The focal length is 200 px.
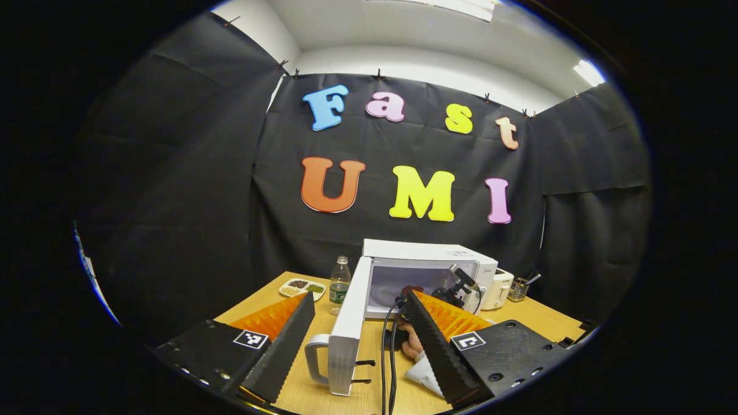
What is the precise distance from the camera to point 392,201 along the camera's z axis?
3.046 feet

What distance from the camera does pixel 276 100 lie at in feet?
2.856

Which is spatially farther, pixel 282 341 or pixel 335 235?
pixel 335 235

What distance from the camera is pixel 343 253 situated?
34.41 inches

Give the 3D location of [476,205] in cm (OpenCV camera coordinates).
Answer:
(57.1, -1.0, 92.0)

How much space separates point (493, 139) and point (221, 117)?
4.768 ft

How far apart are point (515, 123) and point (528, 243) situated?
0.932 metres

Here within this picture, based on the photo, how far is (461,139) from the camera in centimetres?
96.4

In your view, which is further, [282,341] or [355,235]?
[355,235]

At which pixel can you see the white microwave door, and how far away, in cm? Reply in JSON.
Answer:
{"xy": [347, 328], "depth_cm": 15.7}

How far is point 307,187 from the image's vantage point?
2.888ft

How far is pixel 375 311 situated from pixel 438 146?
0.938 meters

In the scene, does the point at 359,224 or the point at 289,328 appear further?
the point at 359,224

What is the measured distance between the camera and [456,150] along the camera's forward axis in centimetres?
96.3

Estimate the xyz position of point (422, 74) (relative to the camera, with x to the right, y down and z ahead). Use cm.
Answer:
(38.3, -106.5, 102.0)

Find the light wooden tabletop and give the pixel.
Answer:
(369, 388)

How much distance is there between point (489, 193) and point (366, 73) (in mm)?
1137

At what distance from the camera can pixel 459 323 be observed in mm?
86

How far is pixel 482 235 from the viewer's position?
90.0 cm
